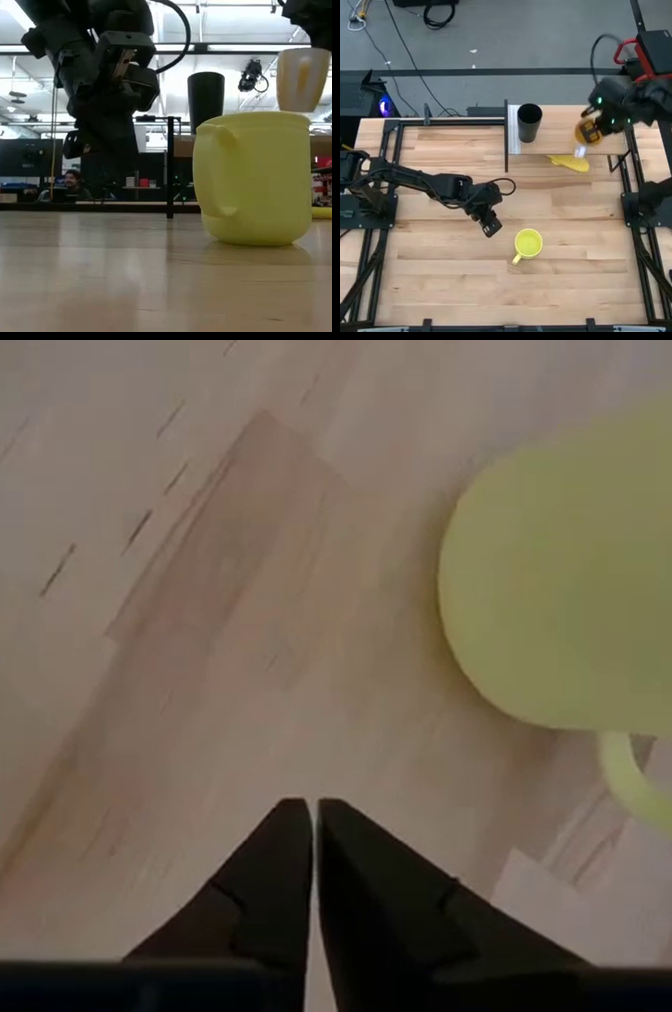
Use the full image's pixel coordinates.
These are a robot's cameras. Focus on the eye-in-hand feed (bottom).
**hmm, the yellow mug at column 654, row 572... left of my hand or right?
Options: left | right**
right

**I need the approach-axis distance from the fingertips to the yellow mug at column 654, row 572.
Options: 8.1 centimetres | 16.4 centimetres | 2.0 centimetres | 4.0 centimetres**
4.0 centimetres

